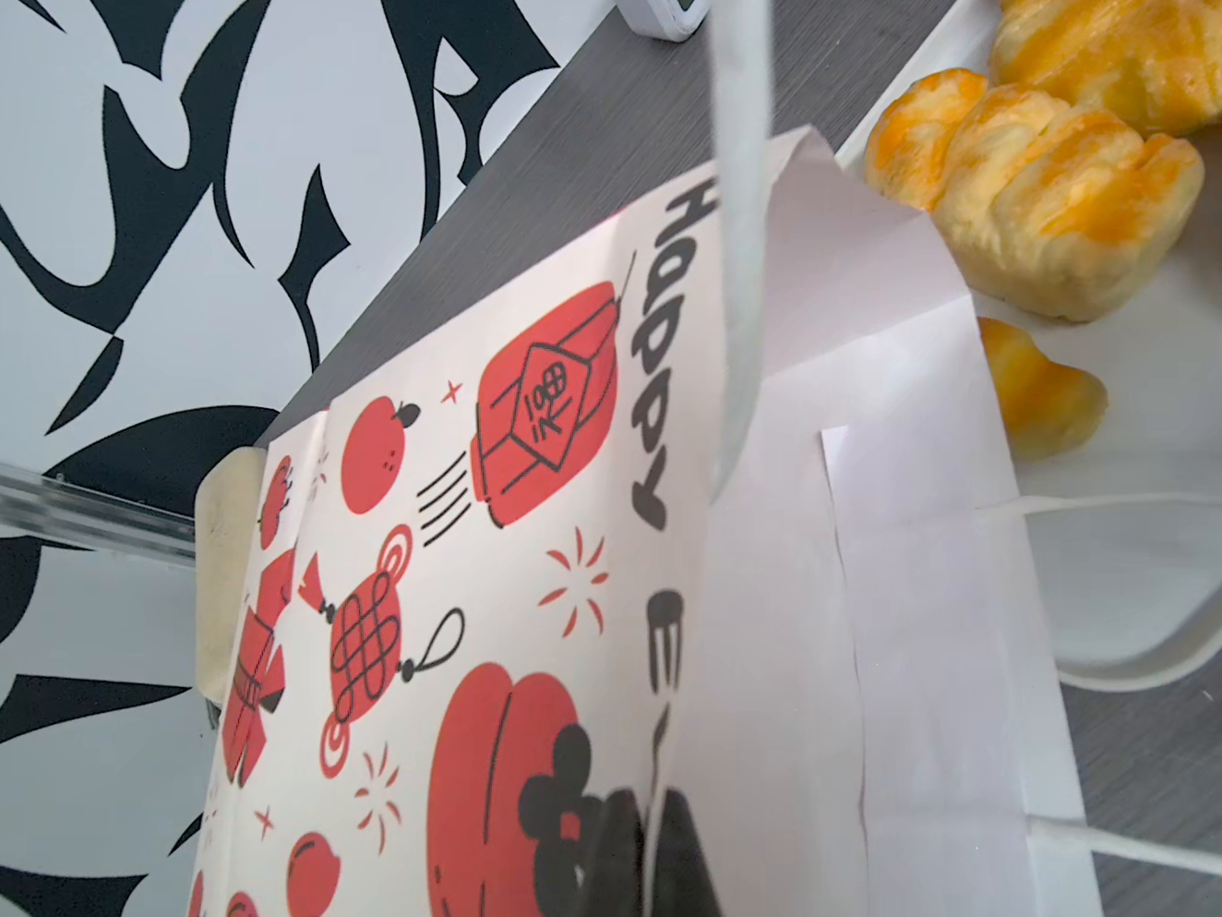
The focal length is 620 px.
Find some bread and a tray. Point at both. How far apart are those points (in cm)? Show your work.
Bread: pixel (1057, 199), depth ≈ 20.3 cm
Tray: pixel (1156, 577), depth ≈ 19.5 cm
Gap across the image ≈ 11.7 cm
Depth gap = 20.3 - 19.5 = 0.8 cm
Distance = √(gap across the image² + depth gap²) = √(11.7² + 0.8²) = 11.7 cm
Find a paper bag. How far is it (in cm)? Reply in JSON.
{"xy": [466, 611], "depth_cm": 14.7}
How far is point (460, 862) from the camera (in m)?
0.121
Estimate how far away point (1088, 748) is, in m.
0.192
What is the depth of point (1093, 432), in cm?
20.9
